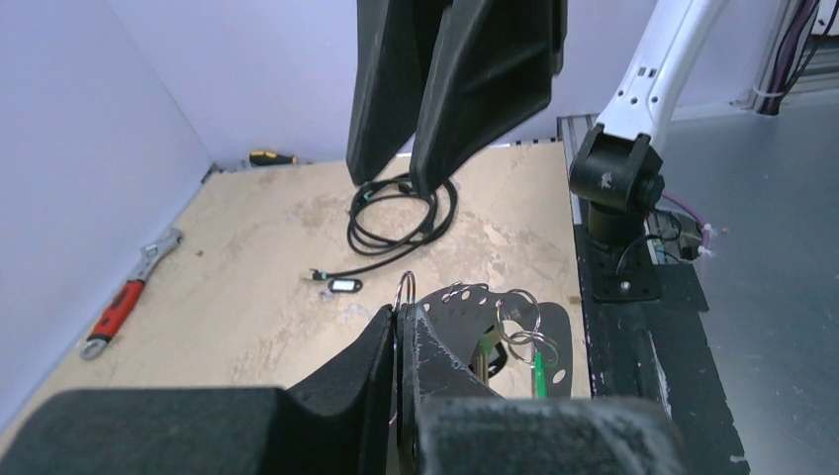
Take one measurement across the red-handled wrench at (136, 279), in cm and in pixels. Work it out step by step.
Actual span ≈ 24.8 cm
Opposite edges: (81, 358), (173, 227)
Apparent span = √((173 - 81)² + (358 - 227)²) = 160 px
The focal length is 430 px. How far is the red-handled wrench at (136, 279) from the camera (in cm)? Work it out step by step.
Depth = focal length · actual span / apparent span = 430 · 24.8 / 160 = 66.7 cm
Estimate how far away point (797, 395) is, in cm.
36.4
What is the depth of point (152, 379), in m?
0.538
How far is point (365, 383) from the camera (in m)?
0.084
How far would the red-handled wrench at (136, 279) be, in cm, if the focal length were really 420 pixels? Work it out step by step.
Depth = focal length · actual span / apparent span = 420 · 24.8 / 160 = 65.1 cm
